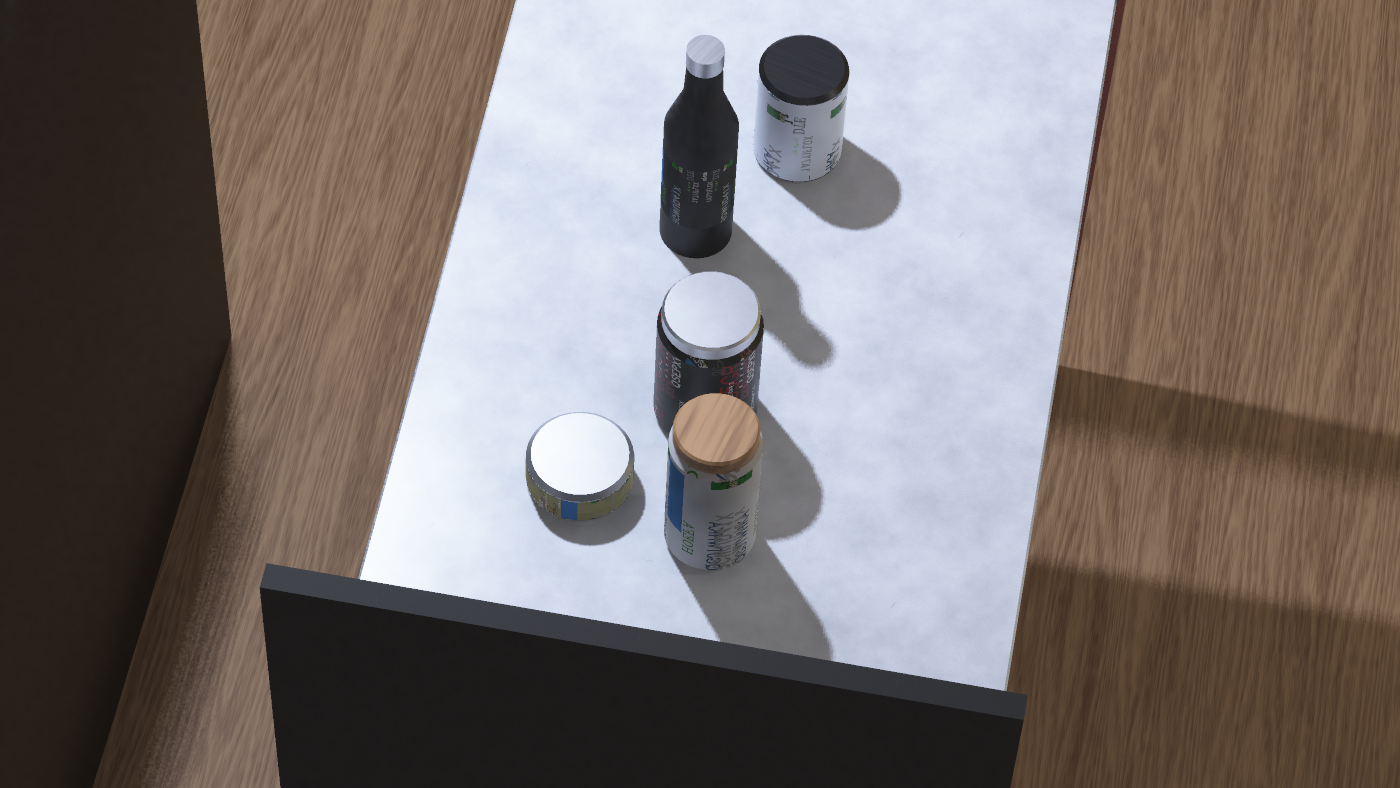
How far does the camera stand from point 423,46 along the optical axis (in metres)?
4.399

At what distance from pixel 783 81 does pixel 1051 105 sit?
267 millimetres

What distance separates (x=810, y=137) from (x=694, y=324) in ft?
0.889

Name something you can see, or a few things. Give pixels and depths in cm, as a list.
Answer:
- can (579, 466): 314.6 cm

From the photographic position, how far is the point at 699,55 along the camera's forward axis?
3.133m

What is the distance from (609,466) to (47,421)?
1.841ft

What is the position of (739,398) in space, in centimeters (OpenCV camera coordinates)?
(3.1, 0.4, 315.4)

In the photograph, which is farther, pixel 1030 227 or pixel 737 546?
pixel 1030 227

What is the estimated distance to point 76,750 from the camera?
3763 millimetres

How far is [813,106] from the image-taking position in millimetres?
3272

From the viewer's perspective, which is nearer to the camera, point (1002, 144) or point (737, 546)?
point (737, 546)

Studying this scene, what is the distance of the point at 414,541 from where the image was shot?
3143mm

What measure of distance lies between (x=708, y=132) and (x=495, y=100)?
280 millimetres

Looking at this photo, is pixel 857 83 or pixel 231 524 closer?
pixel 857 83

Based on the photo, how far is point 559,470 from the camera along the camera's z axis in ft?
10.313

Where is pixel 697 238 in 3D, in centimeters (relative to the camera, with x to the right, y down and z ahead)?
(-0.2, -12.7, 328.7)

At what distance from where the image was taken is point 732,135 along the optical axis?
3.202 metres

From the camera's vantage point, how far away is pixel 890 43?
135.71 inches
